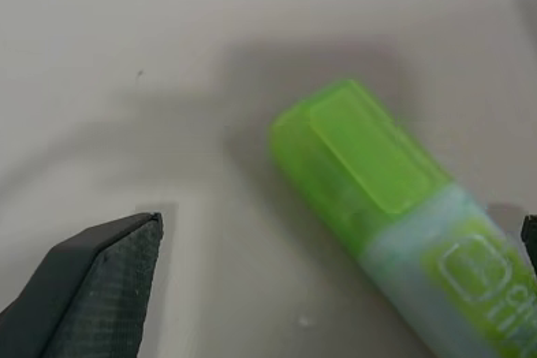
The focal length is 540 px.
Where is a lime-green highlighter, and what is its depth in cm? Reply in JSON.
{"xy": [424, 241], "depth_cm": 9.6}
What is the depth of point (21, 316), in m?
0.064
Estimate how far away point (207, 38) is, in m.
0.136
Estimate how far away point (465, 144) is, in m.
0.126
